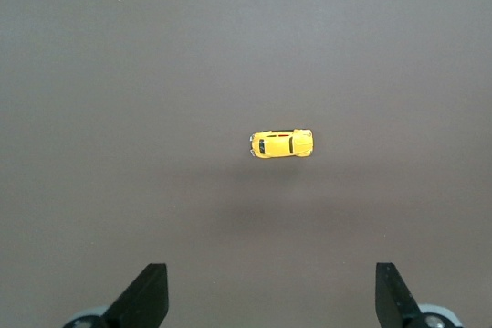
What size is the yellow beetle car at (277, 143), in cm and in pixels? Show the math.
Physical size ≈ 10.5 cm
Opposite edges: (251, 145), (312, 142)
Apparent size = sqrt((312 - 251)^2 + (145 - 142)^2) = 61 px
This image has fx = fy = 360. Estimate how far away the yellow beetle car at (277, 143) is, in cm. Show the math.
Distance from the camera = focal length * physical size / apparent size = 360 * 10.5 / 61 = 62.0 cm
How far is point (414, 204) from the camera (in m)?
0.646
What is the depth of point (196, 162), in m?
0.636
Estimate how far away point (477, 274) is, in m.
0.667
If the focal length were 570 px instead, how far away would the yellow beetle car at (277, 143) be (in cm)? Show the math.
Distance from the camera = focal length * physical size / apparent size = 570 * 10.5 / 61 = 98.1 cm
